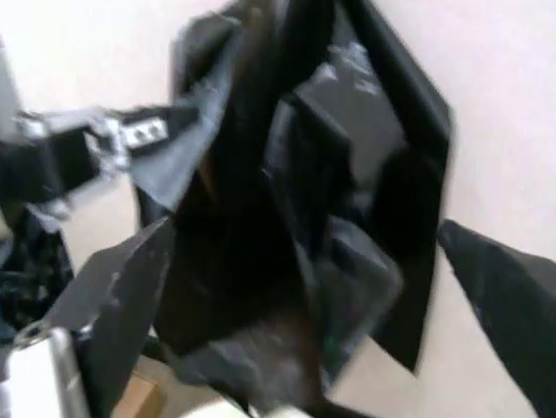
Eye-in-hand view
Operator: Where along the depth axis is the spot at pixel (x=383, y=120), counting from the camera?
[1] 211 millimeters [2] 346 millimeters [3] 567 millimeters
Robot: [2] 346 millimeters
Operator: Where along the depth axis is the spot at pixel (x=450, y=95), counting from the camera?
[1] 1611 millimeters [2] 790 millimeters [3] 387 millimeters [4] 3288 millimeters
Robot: [3] 387 millimeters
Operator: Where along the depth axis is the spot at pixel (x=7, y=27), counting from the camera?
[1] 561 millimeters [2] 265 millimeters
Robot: [1] 561 millimeters
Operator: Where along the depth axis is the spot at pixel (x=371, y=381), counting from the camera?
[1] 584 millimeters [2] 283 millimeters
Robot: [1] 584 millimeters
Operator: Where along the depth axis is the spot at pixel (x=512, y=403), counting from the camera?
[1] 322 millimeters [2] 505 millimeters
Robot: [2] 505 millimeters
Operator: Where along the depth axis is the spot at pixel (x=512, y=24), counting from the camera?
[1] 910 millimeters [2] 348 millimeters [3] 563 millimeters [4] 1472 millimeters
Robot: [2] 348 millimeters
